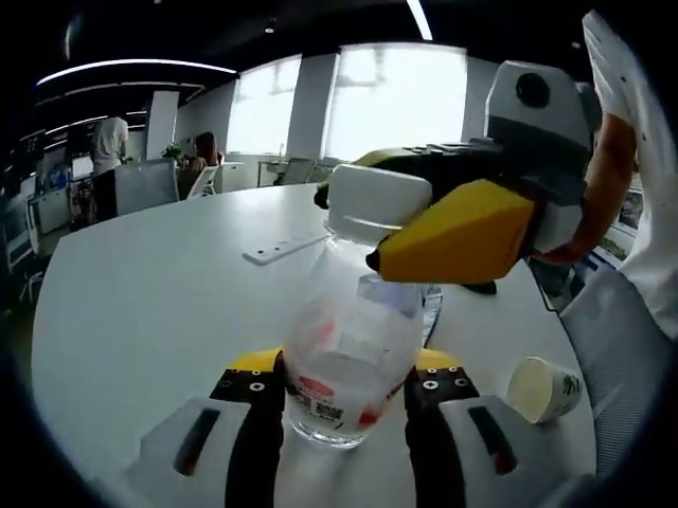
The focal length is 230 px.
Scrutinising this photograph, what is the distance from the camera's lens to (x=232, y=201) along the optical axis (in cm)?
72.1

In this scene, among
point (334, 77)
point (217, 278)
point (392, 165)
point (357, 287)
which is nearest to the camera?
point (357, 287)

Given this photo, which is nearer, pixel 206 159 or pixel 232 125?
pixel 206 159

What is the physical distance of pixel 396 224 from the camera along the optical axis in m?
0.061

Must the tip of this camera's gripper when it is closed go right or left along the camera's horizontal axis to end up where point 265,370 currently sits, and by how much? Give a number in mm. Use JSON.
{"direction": "left", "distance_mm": 31}

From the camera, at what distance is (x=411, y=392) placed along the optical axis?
74mm

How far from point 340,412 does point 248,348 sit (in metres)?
0.155

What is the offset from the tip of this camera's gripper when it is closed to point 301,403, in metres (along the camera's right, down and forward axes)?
(-0.017, 0.017, -0.042)

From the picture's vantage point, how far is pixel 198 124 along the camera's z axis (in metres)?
3.783

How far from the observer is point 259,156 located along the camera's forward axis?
10.693 feet

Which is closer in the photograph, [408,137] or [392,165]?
[392,165]

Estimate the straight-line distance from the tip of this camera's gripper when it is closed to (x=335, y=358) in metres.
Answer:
0.058

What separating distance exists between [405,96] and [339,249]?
9.393ft

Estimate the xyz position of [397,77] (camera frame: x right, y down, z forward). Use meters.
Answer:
(0.647, -2.148, 2.064)

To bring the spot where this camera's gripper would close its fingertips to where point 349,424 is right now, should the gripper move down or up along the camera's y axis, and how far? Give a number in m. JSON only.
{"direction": "down", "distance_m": 0.027}

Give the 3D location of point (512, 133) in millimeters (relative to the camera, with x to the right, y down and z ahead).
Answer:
(99, -70, 90)

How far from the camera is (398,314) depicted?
0.232 feet

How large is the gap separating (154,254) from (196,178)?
1573 mm

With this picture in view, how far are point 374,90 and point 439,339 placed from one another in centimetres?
295.6

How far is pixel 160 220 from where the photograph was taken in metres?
0.465

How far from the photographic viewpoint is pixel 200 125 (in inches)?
147.97

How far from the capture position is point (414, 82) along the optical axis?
78.58 inches

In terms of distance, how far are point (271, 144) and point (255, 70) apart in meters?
1.723

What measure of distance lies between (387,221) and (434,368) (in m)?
0.069

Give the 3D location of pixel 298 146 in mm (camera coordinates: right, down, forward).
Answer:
(-671, -1521, 2899)

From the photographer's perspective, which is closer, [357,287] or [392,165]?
[357,287]

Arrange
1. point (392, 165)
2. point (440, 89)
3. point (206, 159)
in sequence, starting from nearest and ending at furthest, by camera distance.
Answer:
point (392, 165)
point (206, 159)
point (440, 89)
